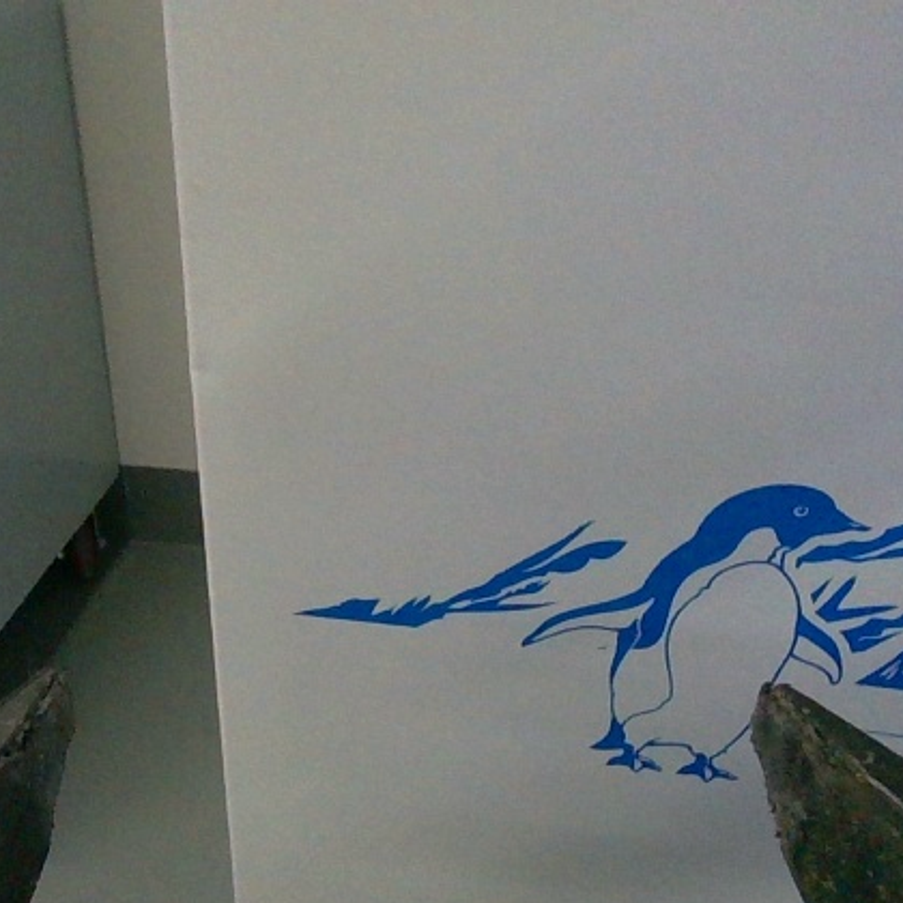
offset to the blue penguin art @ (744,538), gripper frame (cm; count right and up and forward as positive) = [13, -7, 17]
